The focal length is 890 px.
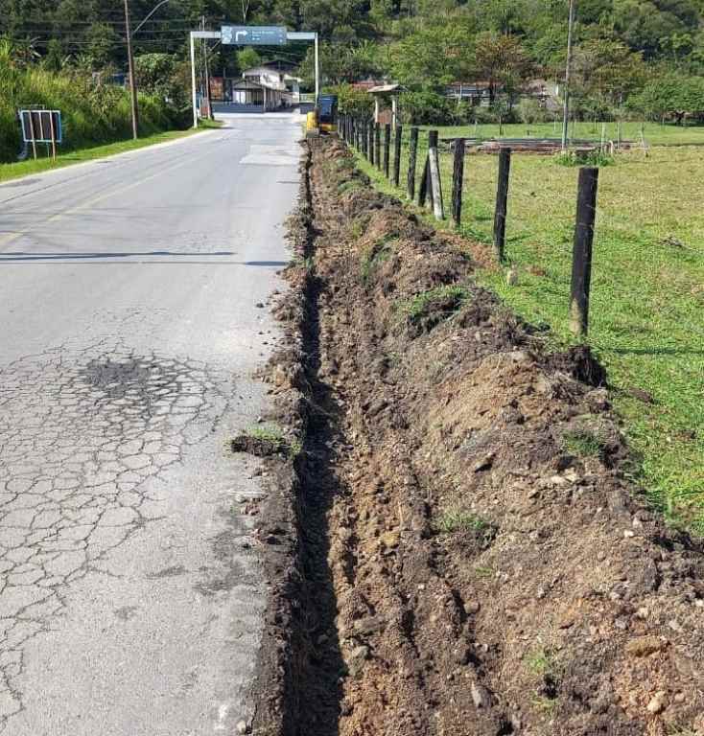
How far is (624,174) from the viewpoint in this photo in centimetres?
2422

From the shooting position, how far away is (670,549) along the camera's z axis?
3.41 meters

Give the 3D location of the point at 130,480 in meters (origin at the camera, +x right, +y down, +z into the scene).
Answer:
(-1.18, 0.60, 4.76)

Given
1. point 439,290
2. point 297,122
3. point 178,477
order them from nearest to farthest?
point 178,477 → point 439,290 → point 297,122

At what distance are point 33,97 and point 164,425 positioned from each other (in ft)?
105

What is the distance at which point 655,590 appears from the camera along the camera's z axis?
313 centimetres

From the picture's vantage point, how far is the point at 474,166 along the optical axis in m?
26.7

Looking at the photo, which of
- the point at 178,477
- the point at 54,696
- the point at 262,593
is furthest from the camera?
the point at 178,477

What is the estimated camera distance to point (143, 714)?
3020 mm

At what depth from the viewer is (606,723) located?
110 inches

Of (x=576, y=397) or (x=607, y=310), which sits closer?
(x=576, y=397)

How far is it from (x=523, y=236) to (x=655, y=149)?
2558 centimetres

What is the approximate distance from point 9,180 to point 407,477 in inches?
749

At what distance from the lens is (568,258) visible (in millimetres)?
10547

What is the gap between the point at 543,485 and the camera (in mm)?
4109

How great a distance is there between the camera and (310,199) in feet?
55.8

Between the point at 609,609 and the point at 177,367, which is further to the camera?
the point at 177,367

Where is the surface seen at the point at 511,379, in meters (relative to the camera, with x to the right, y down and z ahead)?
(0.93, 0.07, 5.17)

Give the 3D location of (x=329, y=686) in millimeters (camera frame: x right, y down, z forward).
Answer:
(-85, 1208, 3373)

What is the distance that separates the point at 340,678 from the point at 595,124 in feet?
175

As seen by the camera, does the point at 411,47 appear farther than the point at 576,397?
Yes

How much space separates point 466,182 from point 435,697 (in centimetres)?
1873

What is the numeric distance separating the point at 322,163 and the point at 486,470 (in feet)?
71.8
